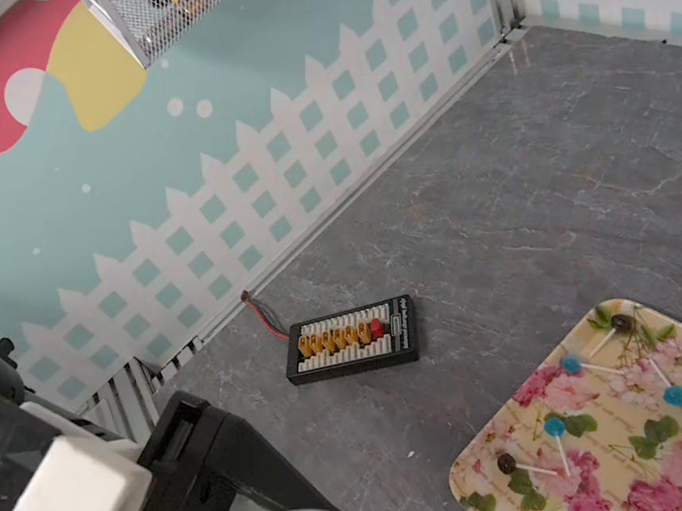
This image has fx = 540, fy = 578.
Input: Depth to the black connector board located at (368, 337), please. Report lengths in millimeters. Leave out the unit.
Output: 560
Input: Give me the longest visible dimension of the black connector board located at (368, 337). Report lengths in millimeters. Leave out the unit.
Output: 143
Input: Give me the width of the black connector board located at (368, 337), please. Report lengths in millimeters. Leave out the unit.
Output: 68
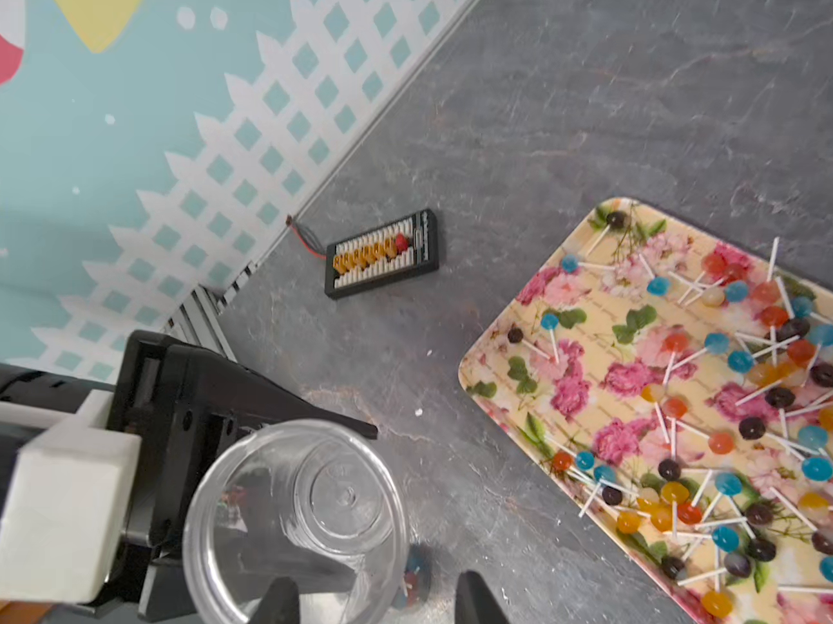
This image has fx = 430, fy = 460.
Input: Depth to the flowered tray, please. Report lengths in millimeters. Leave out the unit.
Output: 365
